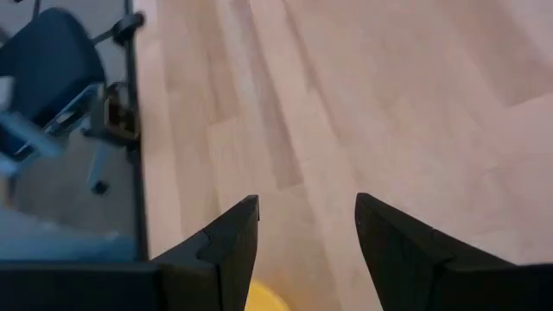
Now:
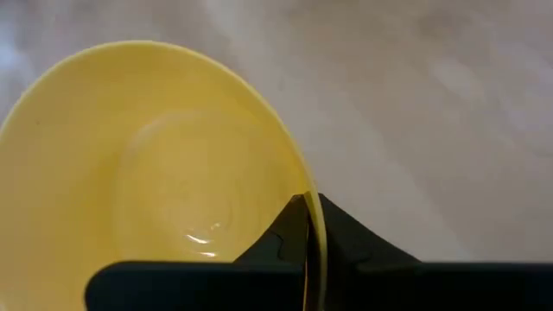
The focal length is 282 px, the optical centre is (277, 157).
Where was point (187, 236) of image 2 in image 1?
out of view
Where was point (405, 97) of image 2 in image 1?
out of view
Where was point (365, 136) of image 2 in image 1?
out of view
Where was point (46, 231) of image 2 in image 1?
out of view
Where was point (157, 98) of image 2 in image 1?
out of view
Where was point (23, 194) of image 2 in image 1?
out of view
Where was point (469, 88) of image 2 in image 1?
out of view
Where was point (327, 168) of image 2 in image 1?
out of view
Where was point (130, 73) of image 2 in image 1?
out of view
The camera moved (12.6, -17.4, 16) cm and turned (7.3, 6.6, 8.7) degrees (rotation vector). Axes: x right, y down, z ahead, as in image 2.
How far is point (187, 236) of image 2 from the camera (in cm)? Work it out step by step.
Match in image 1: out of view, so can't triangulate
Depth by eye ≈ 13.7 cm
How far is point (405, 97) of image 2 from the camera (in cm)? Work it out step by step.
Match in image 1: out of view, so can't triangulate
Depth by eye ≈ 16.5 cm
